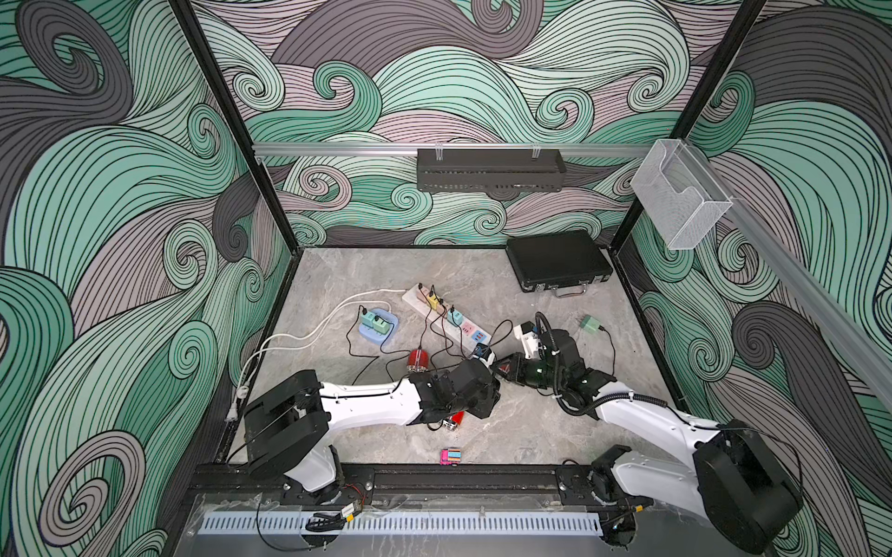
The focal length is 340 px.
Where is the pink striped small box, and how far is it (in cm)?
(448, 456), 76.5 cm
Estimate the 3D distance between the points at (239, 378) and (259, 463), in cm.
62.5
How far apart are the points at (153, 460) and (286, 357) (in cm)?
35.1
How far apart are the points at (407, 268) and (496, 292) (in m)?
0.319
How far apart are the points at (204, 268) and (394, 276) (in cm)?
53.0
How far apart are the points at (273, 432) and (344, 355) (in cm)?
51.4
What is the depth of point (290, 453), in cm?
42.5
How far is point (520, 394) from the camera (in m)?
0.891
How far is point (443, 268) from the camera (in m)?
1.178
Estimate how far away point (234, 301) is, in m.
0.931
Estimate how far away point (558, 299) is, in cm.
108.3
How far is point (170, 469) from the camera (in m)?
0.704
